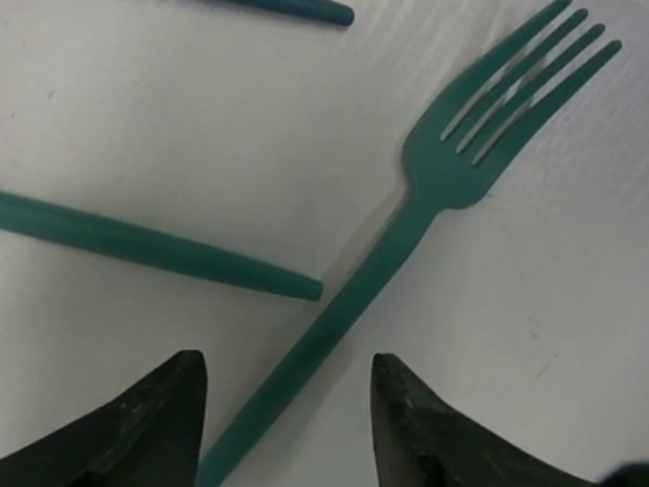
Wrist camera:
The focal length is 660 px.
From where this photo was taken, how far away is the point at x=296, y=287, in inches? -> 6.0 inches.
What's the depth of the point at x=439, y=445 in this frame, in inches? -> 3.5 inches.
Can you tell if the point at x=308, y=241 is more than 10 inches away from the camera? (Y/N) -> N.
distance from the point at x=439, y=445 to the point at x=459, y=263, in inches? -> 3.0 inches.
